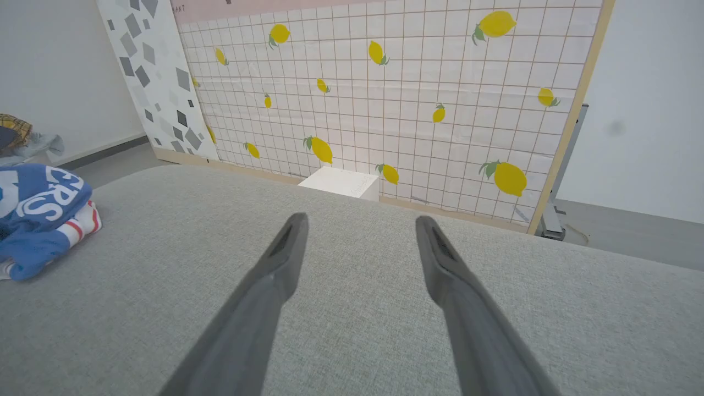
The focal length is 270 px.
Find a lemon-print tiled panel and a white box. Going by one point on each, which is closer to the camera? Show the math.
Lemon-print tiled panel: pixel (385, 82), depth ≈ 74.0 cm
White box: pixel (341, 184), depth ≈ 85.7 cm
Depths: 74.0 < 85.7
Closer to the camera: lemon-print tiled panel
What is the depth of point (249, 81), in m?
0.94
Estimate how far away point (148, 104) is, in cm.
128.1
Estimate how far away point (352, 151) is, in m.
0.89
